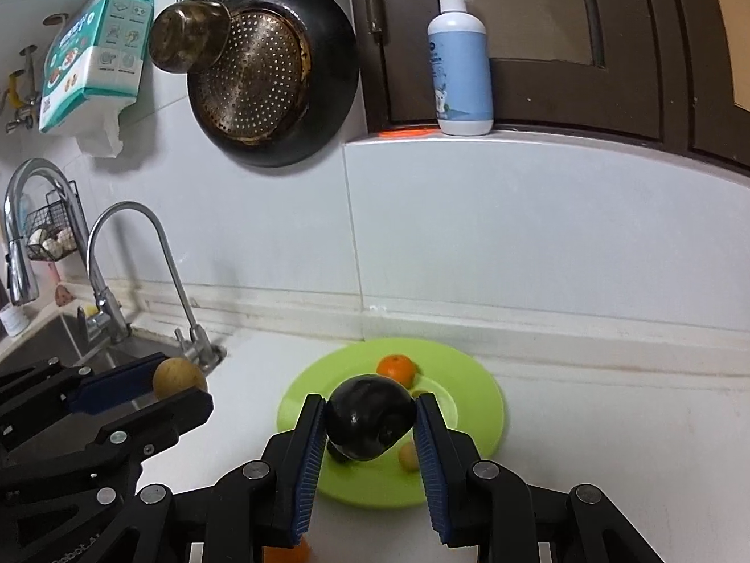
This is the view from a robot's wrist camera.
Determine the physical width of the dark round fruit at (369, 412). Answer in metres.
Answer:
0.031 metres
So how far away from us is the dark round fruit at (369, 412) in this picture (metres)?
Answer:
0.108 metres
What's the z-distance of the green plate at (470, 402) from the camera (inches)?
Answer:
13.0 inches
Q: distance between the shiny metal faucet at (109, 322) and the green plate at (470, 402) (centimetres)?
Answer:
63.4 centimetres
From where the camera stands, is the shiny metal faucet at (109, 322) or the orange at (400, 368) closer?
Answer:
The orange
